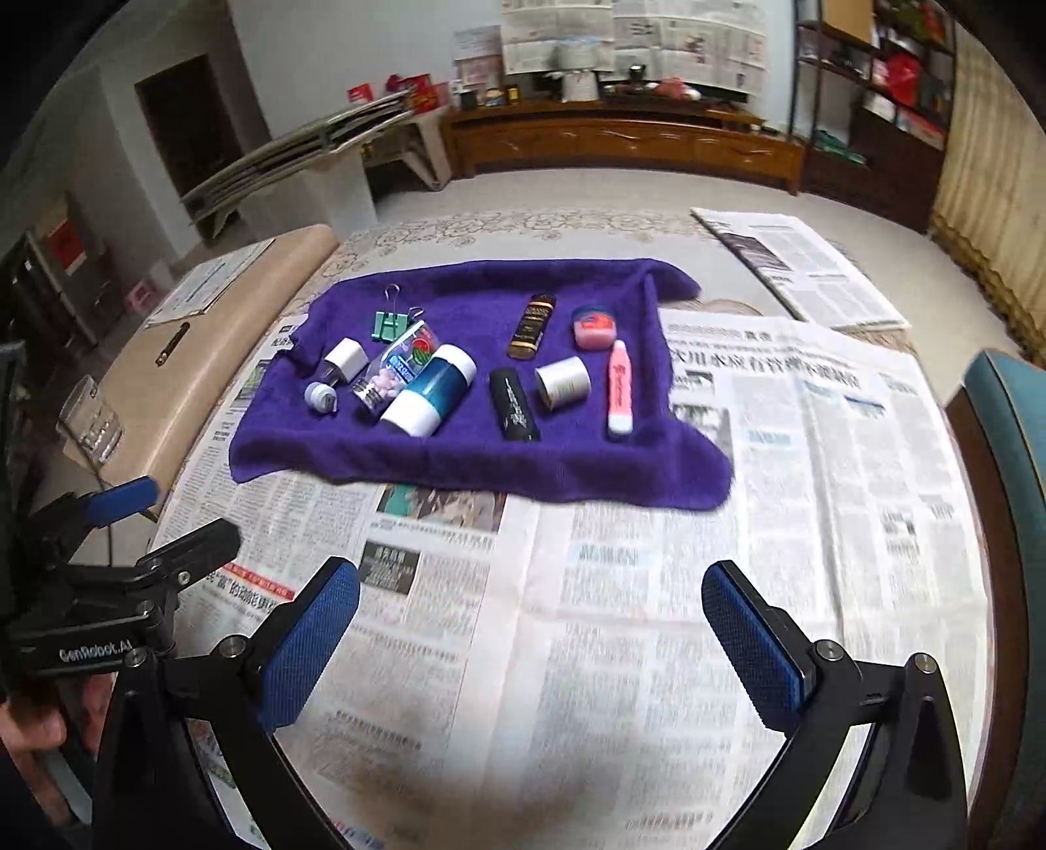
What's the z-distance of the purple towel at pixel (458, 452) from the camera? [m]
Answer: Around 0.237m
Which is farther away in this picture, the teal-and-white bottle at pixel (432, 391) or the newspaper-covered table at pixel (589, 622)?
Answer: The teal-and-white bottle
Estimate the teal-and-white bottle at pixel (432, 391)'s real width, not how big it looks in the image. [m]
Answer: Around 0.035m
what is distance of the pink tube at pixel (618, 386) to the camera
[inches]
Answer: Around 10.8in
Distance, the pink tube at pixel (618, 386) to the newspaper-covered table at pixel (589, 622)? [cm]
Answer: Around 15.6cm
